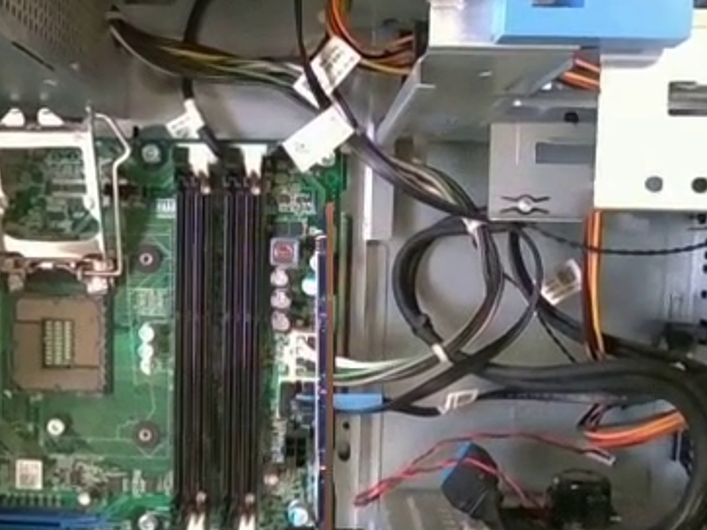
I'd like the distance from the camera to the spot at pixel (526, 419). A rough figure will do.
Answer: Approx. 34cm.
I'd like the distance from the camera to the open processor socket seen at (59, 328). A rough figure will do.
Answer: Approx. 31cm.
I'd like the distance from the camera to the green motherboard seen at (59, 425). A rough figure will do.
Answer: Approx. 31cm.
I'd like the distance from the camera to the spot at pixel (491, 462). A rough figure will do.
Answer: Approx. 30cm.
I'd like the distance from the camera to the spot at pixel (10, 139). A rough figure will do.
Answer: Approx. 29cm.
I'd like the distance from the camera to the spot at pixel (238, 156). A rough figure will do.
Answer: Approx. 30cm.
